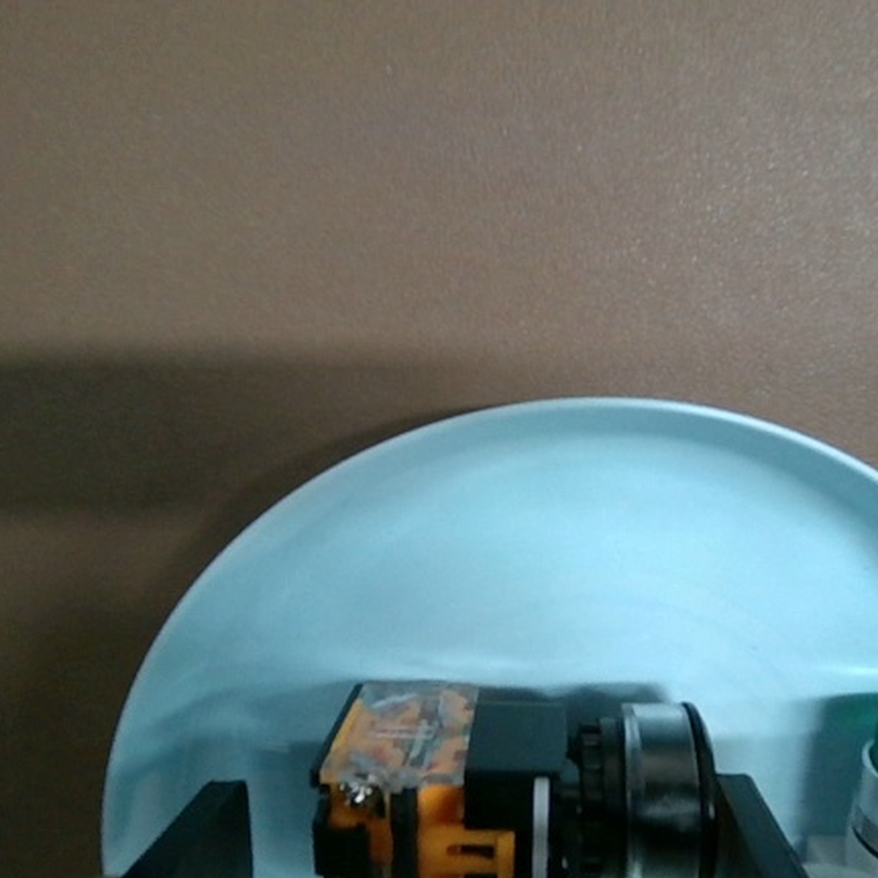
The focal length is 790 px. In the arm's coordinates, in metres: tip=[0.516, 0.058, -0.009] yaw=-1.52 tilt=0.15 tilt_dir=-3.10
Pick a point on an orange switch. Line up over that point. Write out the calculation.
Orange switch: pixel (506, 815)
Where the gripper would land: (484, 795)
Gap right in the image ~ 0.007 m
Gap up in the image ~ 0.019 m, ignoring height (the point only appears below the landing spot because of the viewpoint)
Image right, in the arm's axes = (cos(yaw), sin(yaw)) = (cos(-1.52), sin(-1.52)) = (0.051, -0.999)
Image up, in the arm's axes = (-sin(yaw), cos(yaw)) = (0.999, 0.051)
Move = gap right * image right + gap up * image up = 0.007 * (0.051, -0.999) + 0.019 * (0.999, 0.051) = (0.019, -0.006) m
New position = tip + move = (0.516, 0.058) + (0.019, -0.006) = (0.535, 0.052) m
Length of the move = sqrt(0.019**2 + (-0.006)**2) = 0.01992 m
Lined up already (within 0.02 m)? 0.01992 < 0.02, so yes
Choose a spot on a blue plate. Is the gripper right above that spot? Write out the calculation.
Blue plate: pixel (549, 510)
Where the gripper would land: (484, 795)
Gap right in the image ~ 0.015 m
Gap up in the image ~ 0.061 m
Image right, in the arm's axes = (cos(yaw), sin(yaw)) = (cos(-1.52), sin(-1.52)) = (0.051, -0.999)
Image up, in the arm's axes = (-sin(yaw), cos(yaw)) = (0.999, 0.051)
Move = gap right * image right + gap up * image up = 0.015 * (0.051, -0.999) + 0.061 * (0.999, 0.051) = (0.062, -0.012) m
New position = tip + move = (0.516, 0.058) + (0.062, -0.012) = (0.578, 0.046) m
Length of the move = sqrt(0.062**2 + (-0.012)**2) = 0.063 m
Lined up (within 0.02 m)? 0.063 >= 0.02, so no
